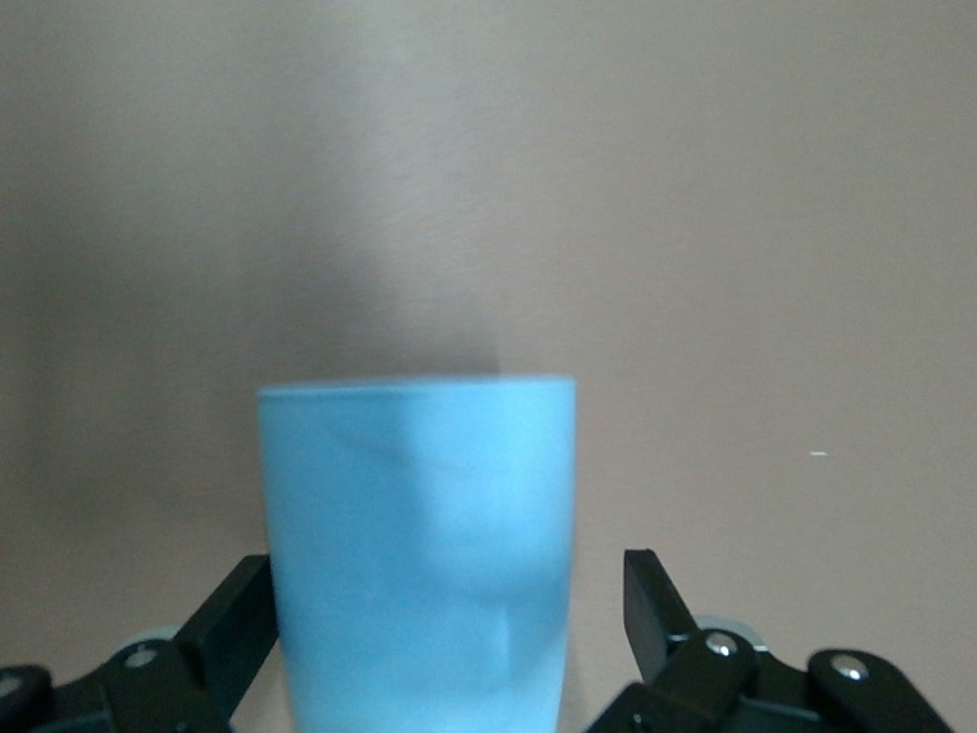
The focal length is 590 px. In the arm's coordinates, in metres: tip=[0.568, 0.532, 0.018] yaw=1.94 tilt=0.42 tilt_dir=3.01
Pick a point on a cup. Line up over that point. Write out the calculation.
Cup: at (420, 533)
Spot straight below the gripper: (453, 583)
Gap right in the picture ≈ -0.014 m
Gap up in the picture ≈ 0.015 m
Picture right, in the arm's axes = (cos(yaw), sin(yaw)) = (cos(1.94), sin(1.94)) = (-0.361, 0.933)
Picture up, in the arm's axes = (-sin(yaw), cos(yaw)) = (-0.933, -0.361)
Move = gap right * picture right + gap up * picture up = -0.014 * (-0.361, 0.933) + 0.015 * (-0.933, -0.361) = (-0.009, -0.018) m
New position = tip + move = (0.568, 0.532) + (-0.009, -0.018) = (0.559, 0.514) m
Distance to move = sqrt((-0.009)^2 + (-0.018)^2) = 0.02012 m
Lined up before moving (within 0.02 m)? 0.02012 >= 0.02, so no
